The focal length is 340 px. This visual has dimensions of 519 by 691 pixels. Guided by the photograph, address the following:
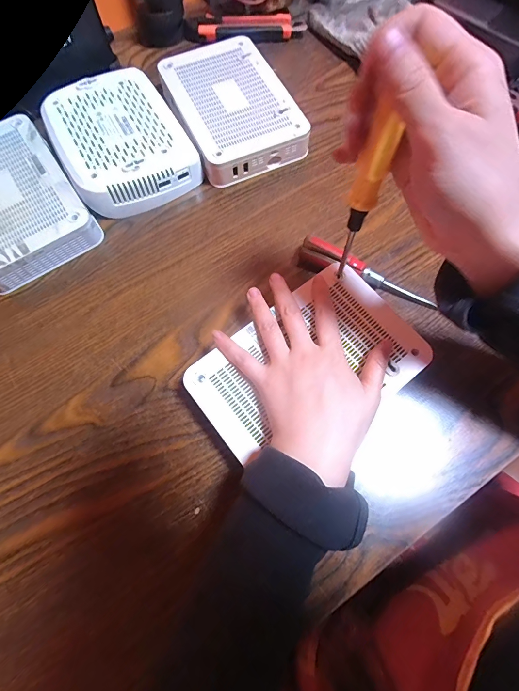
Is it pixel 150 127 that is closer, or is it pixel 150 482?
pixel 150 482

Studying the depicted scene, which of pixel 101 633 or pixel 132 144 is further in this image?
pixel 132 144

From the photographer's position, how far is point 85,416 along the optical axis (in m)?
0.289

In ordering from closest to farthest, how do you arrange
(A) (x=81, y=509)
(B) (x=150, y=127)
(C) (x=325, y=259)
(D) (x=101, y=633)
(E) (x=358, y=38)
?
(D) (x=101, y=633), (A) (x=81, y=509), (C) (x=325, y=259), (B) (x=150, y=127), (E) (x=358, y=38)

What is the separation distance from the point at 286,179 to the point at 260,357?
220 millimetres

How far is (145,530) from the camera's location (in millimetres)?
261

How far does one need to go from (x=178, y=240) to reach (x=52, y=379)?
0.583ft

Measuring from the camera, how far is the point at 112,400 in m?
0.293

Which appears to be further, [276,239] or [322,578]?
[276,239]

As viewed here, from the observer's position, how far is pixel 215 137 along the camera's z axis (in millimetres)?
354

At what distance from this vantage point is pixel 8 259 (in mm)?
303

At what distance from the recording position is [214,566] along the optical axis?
25.4 centimetres

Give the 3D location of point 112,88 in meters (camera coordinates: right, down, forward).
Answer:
(-0.162, -0.283, 0.372)

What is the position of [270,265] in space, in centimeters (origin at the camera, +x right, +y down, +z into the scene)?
(1.1, -8.0, 33.9)

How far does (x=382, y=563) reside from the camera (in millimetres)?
254

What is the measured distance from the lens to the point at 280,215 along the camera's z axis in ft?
1.177

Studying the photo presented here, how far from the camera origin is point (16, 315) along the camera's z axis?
0.318 metres

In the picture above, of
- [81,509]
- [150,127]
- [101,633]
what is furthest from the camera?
[150,127]

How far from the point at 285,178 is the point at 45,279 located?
271mm

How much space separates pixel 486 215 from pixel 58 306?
342 mm

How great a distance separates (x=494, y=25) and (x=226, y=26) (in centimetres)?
31.1

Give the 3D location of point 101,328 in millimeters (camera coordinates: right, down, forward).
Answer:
(-149, -16, 316)

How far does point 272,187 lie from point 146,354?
0.742 feet
